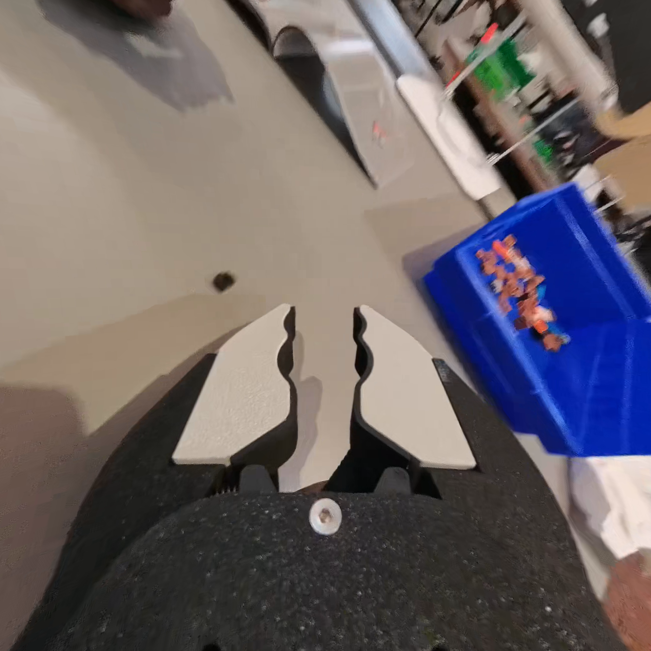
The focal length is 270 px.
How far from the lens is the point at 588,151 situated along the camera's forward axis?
5.260ft

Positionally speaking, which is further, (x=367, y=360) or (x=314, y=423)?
(x=314, y=423)

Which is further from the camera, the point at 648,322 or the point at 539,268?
the point at 539,268

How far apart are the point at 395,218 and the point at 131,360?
0.27m

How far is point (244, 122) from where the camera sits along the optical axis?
0.734 feet

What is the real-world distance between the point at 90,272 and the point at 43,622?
13.9cm

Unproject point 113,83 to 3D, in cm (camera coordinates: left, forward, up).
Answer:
(13.5, 17.4, 15.4)

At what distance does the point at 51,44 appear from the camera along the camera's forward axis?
0.16m

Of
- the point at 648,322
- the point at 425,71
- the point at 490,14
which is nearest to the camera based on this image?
the point at 648,322

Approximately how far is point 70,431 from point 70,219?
0.338 feet

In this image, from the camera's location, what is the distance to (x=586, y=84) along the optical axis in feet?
1.20

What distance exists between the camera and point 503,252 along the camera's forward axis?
15.66 inches

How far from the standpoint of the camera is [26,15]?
159mm

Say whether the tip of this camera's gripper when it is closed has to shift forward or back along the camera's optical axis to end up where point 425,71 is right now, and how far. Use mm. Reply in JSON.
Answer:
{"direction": "forward", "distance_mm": 374}

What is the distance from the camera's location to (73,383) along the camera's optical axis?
0.12 m

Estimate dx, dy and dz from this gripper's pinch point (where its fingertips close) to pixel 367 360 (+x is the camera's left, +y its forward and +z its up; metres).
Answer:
(-0.015, -0.050, -0.020)

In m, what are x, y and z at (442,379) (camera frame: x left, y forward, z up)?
(-0.037, 0.086, -0.017)

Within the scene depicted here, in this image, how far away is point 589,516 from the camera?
0.883 feet

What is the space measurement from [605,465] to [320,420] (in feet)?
1.13

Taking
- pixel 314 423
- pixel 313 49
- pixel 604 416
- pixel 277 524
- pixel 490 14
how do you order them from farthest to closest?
1. pixel 490 14
2. pixel 313 49
3. pixel 604 416
4. pixel 314 423
5. pixel 277 524

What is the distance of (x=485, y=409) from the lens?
0.08 meters

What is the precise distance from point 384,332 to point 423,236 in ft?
0.82

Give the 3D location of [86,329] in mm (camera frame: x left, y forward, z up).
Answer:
(111, 127, -2)

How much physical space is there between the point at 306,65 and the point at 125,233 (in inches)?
11.61

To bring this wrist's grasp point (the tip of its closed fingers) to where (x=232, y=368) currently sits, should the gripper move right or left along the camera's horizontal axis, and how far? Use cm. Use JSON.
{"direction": "left", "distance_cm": 2.9}

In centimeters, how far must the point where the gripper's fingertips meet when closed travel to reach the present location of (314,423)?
7.4

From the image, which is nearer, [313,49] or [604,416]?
[604,416]
